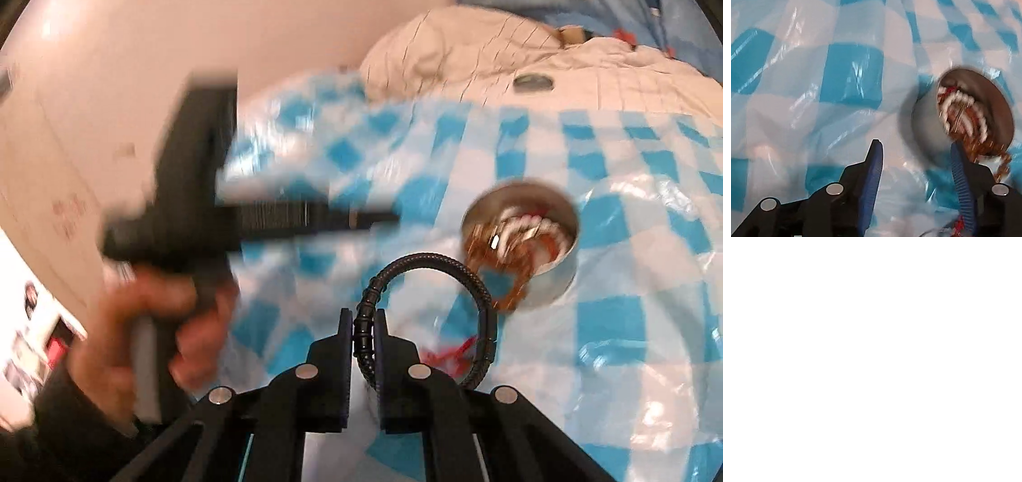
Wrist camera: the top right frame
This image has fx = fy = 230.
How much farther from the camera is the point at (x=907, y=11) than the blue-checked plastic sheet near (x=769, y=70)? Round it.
12 centimeters
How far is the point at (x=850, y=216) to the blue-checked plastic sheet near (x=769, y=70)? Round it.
14 centimeters
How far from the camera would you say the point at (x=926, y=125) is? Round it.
20 centimeters
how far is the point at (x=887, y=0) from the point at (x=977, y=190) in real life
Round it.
21 centimeters
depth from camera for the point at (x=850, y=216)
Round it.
8 centimeters
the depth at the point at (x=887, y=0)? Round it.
22 centimeters
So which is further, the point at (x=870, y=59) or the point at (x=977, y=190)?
The point at (x=870, y=59)
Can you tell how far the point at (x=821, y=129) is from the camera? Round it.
18 centimeters
